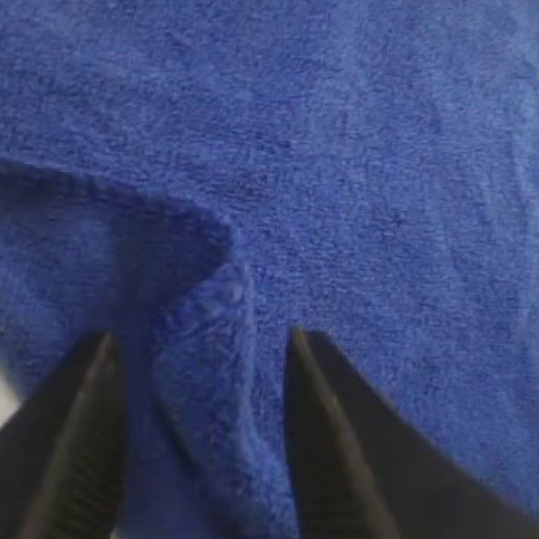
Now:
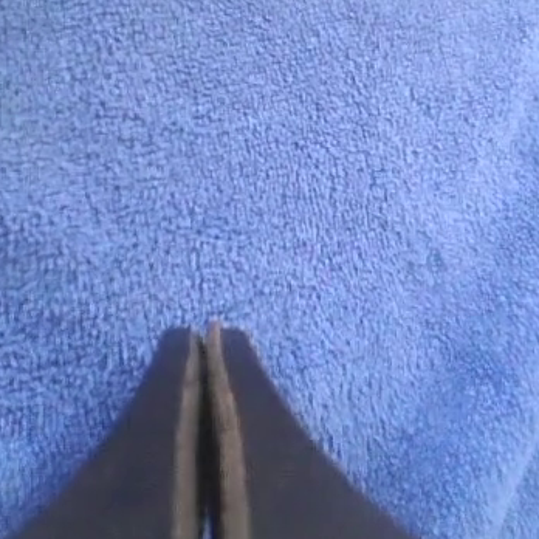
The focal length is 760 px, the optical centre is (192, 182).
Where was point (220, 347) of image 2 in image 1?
on the gripper
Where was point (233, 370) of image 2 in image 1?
on the gripper
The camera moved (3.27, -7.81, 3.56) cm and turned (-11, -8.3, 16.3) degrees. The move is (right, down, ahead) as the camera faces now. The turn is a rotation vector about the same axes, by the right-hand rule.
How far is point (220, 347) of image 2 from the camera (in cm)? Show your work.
Same point in image 1: it moves with the camera, so can't triangulate
Depth by eye ≈ 10.7 cm
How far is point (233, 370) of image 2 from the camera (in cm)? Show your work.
Same point in image 1: it moves with the camera, so can't triangulate
Depth by eye ≈ 9.9 cm
